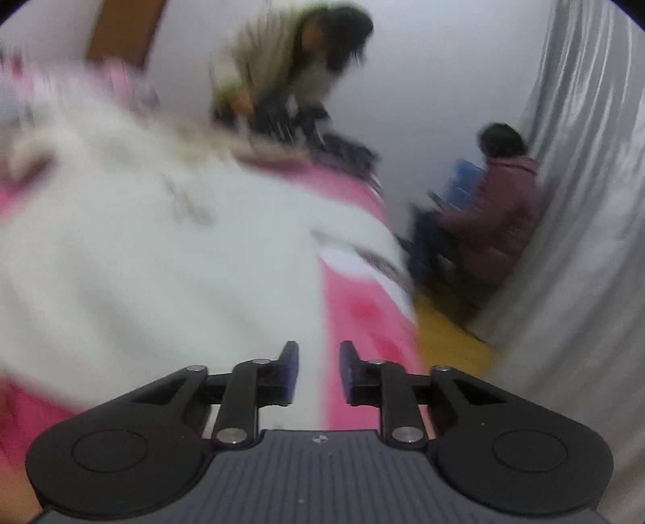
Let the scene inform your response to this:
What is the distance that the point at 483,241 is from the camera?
110.6 centimetres

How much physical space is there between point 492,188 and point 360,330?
1.08 meters

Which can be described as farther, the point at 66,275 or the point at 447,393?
the point at 66,275

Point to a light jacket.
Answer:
(290, 60)

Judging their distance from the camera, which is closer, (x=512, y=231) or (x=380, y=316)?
(x=380, y=316)

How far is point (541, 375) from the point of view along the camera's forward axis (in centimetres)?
77.6

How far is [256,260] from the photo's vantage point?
12.80 inches

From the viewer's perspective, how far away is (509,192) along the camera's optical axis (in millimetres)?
983

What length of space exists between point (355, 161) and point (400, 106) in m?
0.97

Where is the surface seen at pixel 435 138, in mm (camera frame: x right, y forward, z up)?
(706, 1612, 828)

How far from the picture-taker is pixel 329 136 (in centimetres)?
94.8

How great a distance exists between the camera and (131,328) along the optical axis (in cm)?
19.6

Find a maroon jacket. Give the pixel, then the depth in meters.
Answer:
(500, 209), 1.013 meters

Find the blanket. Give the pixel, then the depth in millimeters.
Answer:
(363,314), 310 millimeters

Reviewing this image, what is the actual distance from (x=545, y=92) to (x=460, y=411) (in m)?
1.97

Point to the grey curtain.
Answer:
(584, 201)

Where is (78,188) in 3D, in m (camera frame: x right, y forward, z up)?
(-0.329, 0.297, 0.117)

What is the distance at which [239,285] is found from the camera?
0.28 metres

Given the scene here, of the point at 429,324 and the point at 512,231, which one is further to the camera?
the point at 429,324

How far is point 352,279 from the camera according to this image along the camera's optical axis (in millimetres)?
361

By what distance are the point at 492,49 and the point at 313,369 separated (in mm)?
2070
